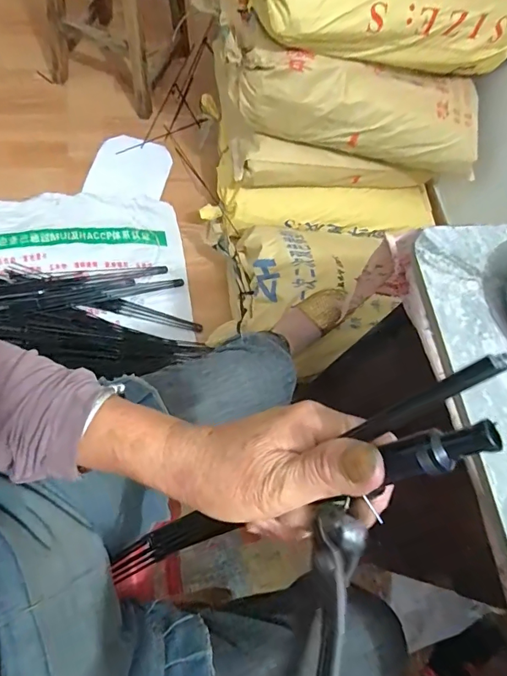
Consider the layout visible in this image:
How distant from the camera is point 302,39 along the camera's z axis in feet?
2.85

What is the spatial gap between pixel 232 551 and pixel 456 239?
85.4 cm

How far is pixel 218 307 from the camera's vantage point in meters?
1.22

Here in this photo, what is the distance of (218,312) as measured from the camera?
1210mm

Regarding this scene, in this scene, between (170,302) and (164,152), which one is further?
(164,152)

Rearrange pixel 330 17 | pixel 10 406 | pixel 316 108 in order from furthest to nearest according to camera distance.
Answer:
pixel 316 108, pixel 330 17, pixel 10 406

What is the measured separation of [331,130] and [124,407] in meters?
0.98

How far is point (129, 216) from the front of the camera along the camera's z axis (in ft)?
4.24

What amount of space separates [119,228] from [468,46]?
3.211ft

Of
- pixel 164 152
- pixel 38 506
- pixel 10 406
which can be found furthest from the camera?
pixel 164 152

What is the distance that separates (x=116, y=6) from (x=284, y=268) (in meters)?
1.43

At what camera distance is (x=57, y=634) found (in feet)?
0.94

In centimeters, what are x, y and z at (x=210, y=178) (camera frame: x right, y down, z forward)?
(-14.2, -52.2, 140.7)

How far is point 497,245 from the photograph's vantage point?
0.43 m

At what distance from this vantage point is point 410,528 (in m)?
0.63

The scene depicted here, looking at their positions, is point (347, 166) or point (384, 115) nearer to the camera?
point (384, 115)

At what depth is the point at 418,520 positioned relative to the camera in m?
0.63

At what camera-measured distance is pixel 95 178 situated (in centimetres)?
130.8

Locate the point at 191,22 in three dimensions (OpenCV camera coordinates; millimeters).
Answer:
(-244, -1231, 1673)

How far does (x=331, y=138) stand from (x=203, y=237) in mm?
465

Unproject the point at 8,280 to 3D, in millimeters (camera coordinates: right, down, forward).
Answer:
(-660, -154, 1135)

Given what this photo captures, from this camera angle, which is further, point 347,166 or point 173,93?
point 173,93

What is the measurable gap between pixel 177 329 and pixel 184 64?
3.731ft
